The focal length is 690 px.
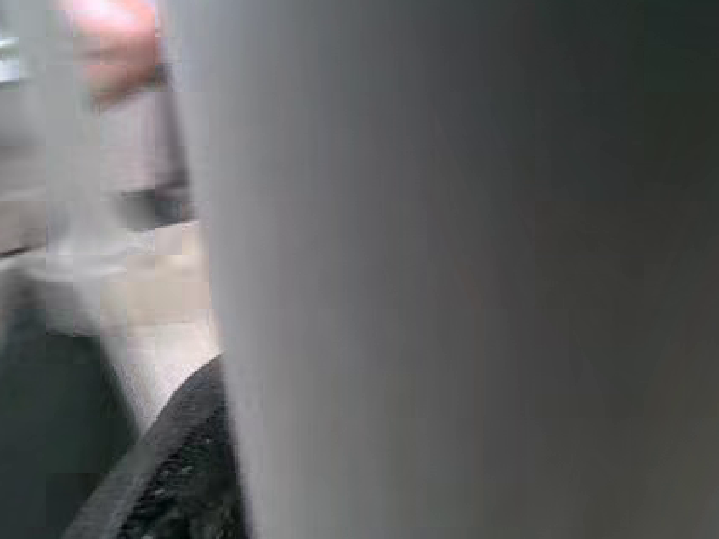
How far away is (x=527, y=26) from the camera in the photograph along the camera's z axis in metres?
0.04

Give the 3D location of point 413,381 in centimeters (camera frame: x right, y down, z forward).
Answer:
(0.4, 0.9, 5.4)

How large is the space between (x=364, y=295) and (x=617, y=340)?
19mm

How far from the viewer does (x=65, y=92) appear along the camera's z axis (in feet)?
1.16

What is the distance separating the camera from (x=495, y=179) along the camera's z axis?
4.5 centimetres

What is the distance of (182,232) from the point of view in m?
0.40

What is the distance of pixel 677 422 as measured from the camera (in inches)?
2.02

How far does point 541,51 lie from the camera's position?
0.04 meters

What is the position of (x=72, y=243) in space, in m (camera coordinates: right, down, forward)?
(-0.156, -0.014, 0.394)

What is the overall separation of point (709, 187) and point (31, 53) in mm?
359

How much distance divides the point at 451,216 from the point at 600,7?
0.02 metres

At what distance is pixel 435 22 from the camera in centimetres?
4.3

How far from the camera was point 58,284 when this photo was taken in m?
0.41

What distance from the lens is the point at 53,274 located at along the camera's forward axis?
40.7 centimetres

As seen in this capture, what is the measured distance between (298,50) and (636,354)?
0.03 meters

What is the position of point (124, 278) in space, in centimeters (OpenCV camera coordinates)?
(-13.1, 0.5, 40.0)

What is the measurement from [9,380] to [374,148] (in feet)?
1.25
